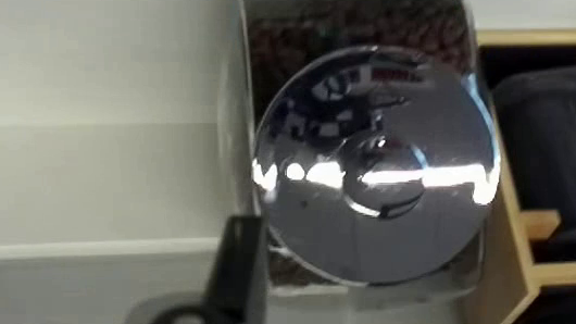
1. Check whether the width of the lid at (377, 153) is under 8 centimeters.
No
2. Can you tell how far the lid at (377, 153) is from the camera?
Depth: 0.396 meters.
